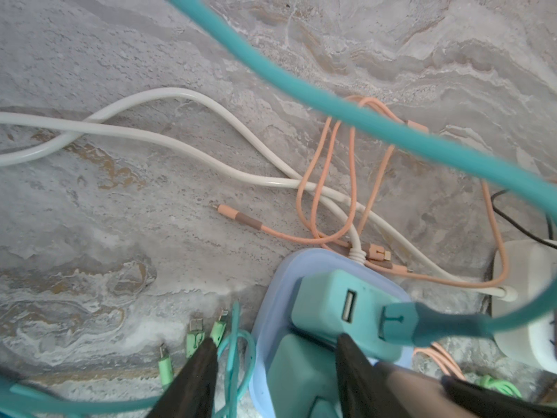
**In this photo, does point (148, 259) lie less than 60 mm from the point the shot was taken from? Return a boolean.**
false

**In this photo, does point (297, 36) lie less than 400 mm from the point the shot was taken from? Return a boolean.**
true

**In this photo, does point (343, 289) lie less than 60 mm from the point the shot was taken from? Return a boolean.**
false

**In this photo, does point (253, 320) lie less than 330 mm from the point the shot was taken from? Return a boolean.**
true

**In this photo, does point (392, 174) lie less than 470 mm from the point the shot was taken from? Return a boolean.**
true

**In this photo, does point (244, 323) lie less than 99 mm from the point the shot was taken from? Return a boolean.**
false

